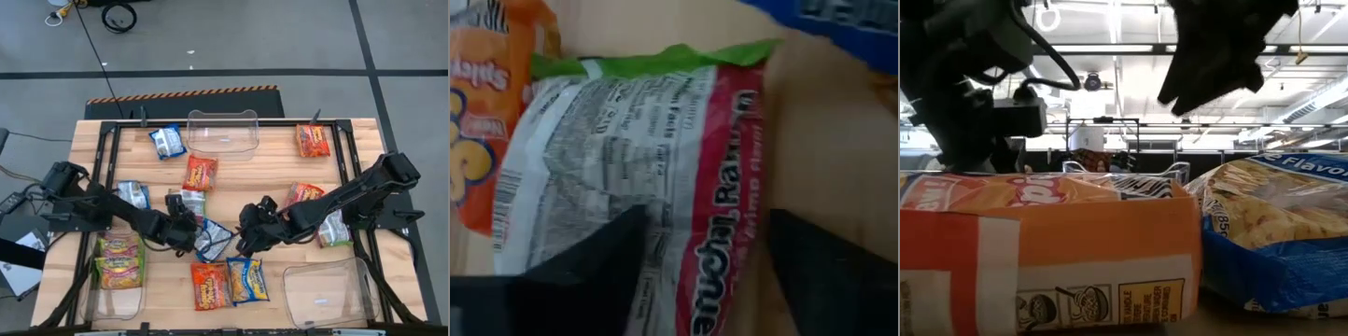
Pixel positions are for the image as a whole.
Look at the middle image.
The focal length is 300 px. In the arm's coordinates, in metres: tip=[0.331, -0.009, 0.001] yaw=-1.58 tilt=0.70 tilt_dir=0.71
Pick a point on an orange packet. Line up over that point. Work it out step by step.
Orange packet: at (460, 121)
Going straight down, the gripper lands at: (710, 223)
Offset right in the picture ≈ -0.100 m
Offset up in the picture ≈ 0.044 m
Picture right, in the arm's axes = (cos(yaw), sin(yaw)) = (cos(-1.58), sin(-1.58)) = (-0.009, -1.000)
Picture up, in the arm's axes = (-sin(yaw), cos(yaw)) = (1.000, -0.009)
Move = offset right × picture right + offset up × picture up = -0.100 × (-0.009, -1.000) + 0.044 × (1.000, -0.009) = (0.045, 0.100) m
Goal = tip + move = (0.331, -0.009) + (0.045, 0.100) = (0.376, 0.091) m
Length of the move = √(0.045² + 0.100²) = 0.110 m
Already lined up (within 0.02 m)? 0.110 ≥ 0.02, so no
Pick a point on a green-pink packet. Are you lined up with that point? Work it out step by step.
Green-pink packet: at (634, 159)
Going straight down, the gripper lands at: (710, 223)
Offset right in the picture ≈ -0.014 m
Offset up in the picture ≈ 0.021 m
Picture right, in the arm's axes = (cos(yaw), sin(yaw)) = (cos(-1.58), sin(-1.58)) = (-0.009, -1.000)
Picture up, in the arm's axes = (-sin(yaw), cos(yaw)) = (1.000, -0.009)
Move = offset right × picture right + offset up × picture up = -0.014 × (-0.009, -1.000) + 0.021 × (1.000, -0.009) = (0.021, 0.014) m
Goal = tip + move = (0.331, -0.009) + (0.021, 0.014) = (0.352, 0.005) m
Length of the move = √(0.021² + 0.014²) = 0.025 m
Lined up (within 0.02 m)? 0.025 ≥ 0.02, so no
